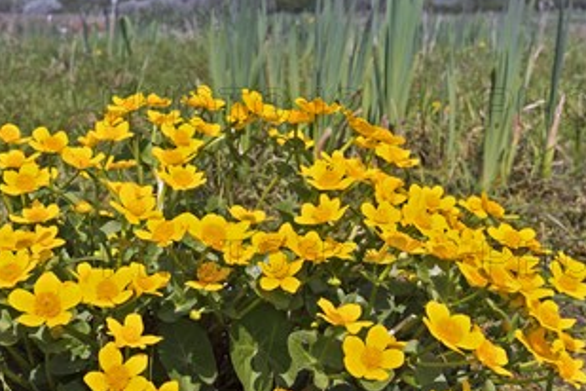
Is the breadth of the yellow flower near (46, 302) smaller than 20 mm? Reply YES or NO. NO
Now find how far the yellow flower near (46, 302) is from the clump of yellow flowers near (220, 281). The clump of yellow flowers near (220, 281) and the yellow flower near (46, 302) sit about 108 mm from each other.
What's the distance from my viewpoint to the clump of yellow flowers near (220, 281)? The distance from the camera to the clump of yellow flowers near (220, 281) is 719 mm.
